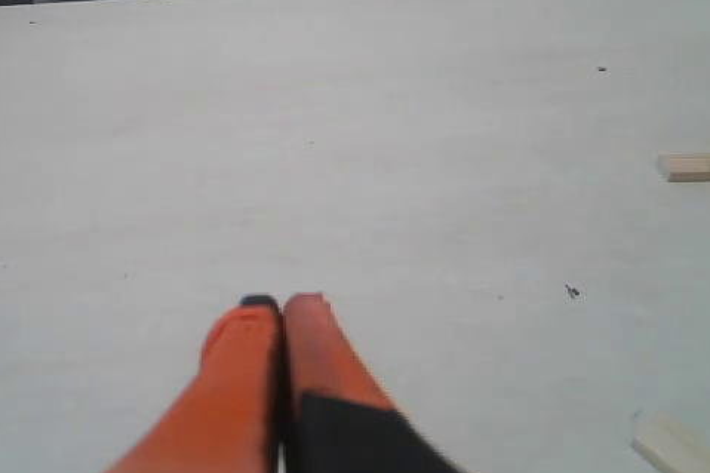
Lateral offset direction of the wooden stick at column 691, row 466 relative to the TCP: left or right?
Right.

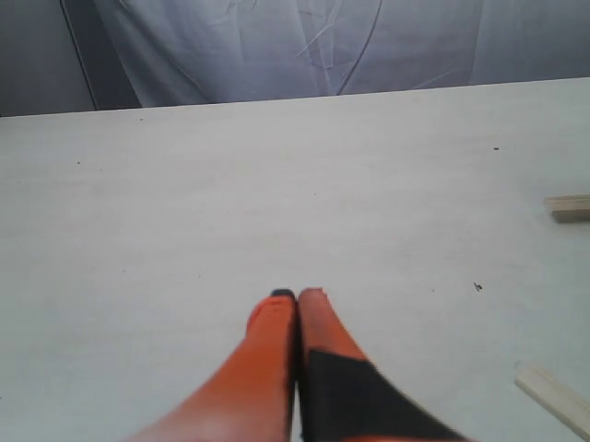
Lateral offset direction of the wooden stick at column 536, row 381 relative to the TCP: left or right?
Right.

